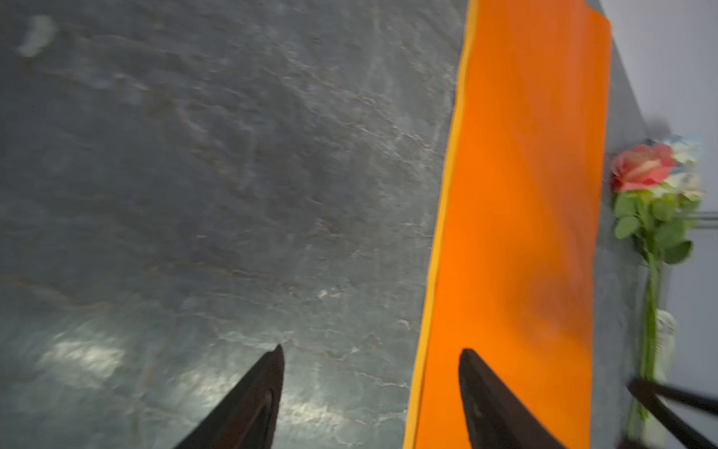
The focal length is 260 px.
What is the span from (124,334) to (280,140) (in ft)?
0.363

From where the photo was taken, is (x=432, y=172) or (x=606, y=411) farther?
(x=606, y=411)

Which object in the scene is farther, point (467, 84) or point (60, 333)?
point (467, 84)

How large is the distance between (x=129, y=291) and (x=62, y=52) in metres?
0.094

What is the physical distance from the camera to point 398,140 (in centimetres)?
18.6

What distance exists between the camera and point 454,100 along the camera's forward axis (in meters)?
0.213

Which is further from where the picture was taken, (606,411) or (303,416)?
(606,411)

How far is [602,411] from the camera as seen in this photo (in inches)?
14.99

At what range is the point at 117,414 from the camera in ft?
0.377

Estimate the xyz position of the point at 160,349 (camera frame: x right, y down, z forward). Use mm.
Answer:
(-92, 54, 122)

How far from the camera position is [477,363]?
0.271 feet

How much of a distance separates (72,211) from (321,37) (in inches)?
5.80

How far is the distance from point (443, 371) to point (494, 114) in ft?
0.717

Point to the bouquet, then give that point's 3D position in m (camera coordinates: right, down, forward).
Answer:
[646,193], at (0.442, -0.044, 0.383)

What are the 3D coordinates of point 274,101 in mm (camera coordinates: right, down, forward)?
(-47, -65, 143)

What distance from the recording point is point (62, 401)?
0.107 meters

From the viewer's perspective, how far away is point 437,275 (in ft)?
0.678

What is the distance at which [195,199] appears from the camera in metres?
0.127
